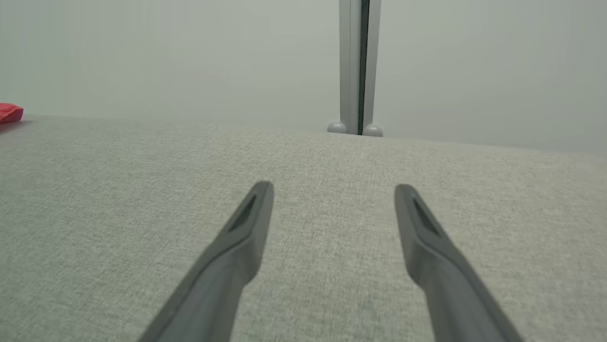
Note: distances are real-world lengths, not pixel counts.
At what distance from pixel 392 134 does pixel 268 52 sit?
0.896 feet

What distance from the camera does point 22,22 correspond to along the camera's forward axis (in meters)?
0.704

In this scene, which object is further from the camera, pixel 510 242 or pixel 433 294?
pixel 510 242

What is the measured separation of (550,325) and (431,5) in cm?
46.7

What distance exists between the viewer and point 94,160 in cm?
27.7

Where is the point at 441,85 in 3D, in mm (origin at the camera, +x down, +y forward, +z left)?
(-146, 502, -234)

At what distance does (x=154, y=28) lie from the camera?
61.3 centimetres

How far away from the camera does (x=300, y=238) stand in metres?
0.174

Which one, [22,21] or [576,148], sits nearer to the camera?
[576,148]

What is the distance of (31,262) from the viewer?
17.5 centimetres

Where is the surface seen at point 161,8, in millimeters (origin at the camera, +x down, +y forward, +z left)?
(-297, 586, 259)

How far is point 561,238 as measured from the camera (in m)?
0.160

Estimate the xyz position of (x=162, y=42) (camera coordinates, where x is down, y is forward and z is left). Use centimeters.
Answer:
(-24.9, 62.4, 27.2)

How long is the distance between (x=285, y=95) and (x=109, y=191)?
1.372 ft

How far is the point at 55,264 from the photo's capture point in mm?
172

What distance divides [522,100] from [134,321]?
0.578 m

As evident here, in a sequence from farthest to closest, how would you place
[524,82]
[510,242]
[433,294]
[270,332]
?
[524,82], [510,242], [270,332], [433,294]

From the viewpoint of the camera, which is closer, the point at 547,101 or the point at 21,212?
the point at 21,212

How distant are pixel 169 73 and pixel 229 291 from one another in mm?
679

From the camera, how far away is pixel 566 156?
254 millimetres

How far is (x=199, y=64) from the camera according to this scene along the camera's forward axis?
62.4 centimetres

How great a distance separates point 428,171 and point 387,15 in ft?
1.146

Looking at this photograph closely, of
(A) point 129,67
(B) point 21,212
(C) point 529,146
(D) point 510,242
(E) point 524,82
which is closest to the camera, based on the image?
(D) point 510,242
